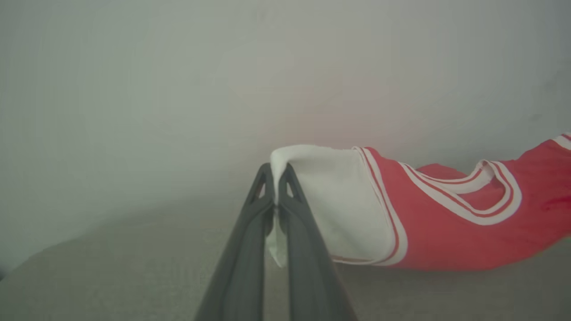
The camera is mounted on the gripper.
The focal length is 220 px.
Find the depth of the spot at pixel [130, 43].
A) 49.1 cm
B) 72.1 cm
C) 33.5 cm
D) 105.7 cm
C

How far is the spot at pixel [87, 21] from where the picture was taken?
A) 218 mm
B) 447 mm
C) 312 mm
C

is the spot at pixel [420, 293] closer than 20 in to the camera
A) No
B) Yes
B

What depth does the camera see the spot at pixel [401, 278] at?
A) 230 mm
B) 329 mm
A

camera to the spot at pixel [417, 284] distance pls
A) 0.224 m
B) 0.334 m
A

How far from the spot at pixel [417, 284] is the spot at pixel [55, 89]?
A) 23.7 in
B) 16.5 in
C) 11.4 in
A

